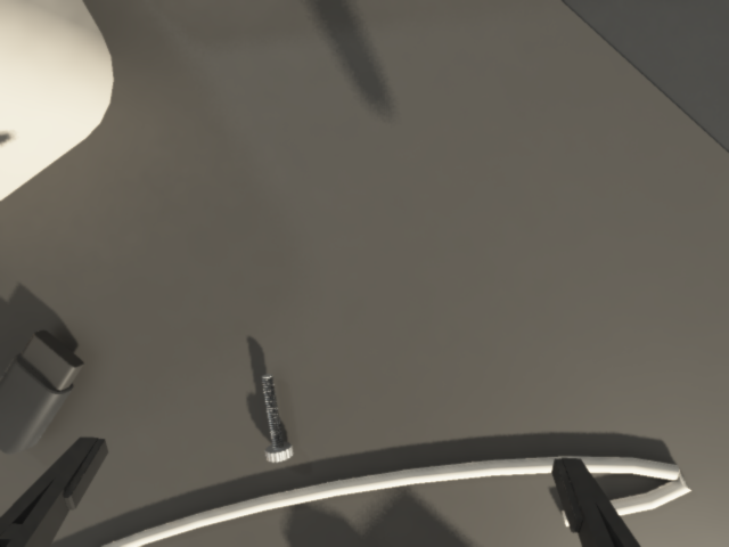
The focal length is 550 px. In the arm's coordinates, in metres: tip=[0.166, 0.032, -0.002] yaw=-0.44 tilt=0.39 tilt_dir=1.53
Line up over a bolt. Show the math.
Bolt: at (277, 445)
Where the gripper would land: (369, 381)
Offset right in the image ≈ -0.031 m
Offset up in the image ≈ -0.024 m
Image right, in the arm's axes = (cos(yaw), sin(yaw)) = (cos(-0.44), sin(-0.44)) = (0.905, -0.426)
Image up, in the arm's axes = (-sin(yaw), cos(yaw)) = (0.426, 0.905)
Move = offset right * image right + offset up * image up = -0.031 * (0.905, -0.426) + (-0.024) * (0.426, 0.905) = (-0.038, -0.009) m
New position = tip + move = (0.166, 0.032) + (-0.038, -0.009) = (0.128, 0.023) m
Distance to move = sqrt((-0.038)^2 + (-0.009)^2) = 0.039 m
Already lined up (within 0.02 m)? 0.039 >= 0.02, so no
